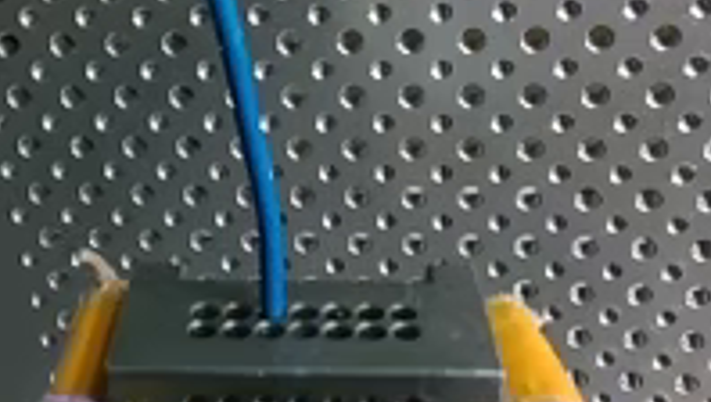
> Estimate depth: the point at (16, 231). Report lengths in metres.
0.406m
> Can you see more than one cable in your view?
No, just one.
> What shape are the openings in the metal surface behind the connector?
They are round.
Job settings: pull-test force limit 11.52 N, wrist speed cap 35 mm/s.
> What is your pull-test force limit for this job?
11.52 N
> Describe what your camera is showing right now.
A blue wire runs down into one of the holes of a dark grey block with two rows of openings, with yellow fingertips on either side and a perforated metal surface behind.
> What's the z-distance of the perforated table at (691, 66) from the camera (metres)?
0.352m
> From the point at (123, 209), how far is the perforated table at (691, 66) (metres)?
0.203m
